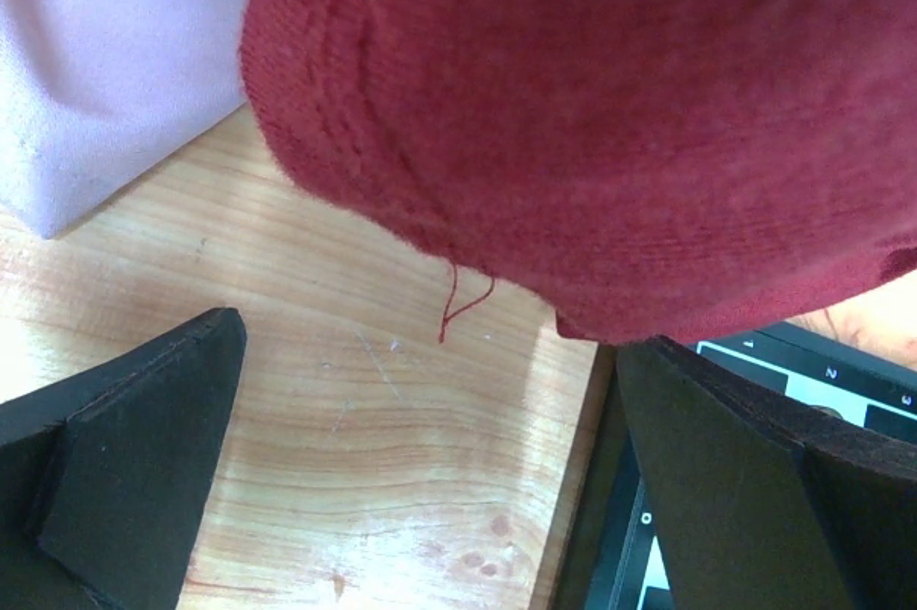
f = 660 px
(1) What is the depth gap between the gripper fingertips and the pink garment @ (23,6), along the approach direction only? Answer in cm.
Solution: 3.4 cm
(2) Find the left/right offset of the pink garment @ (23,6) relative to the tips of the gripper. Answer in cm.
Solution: left 7.9 cm
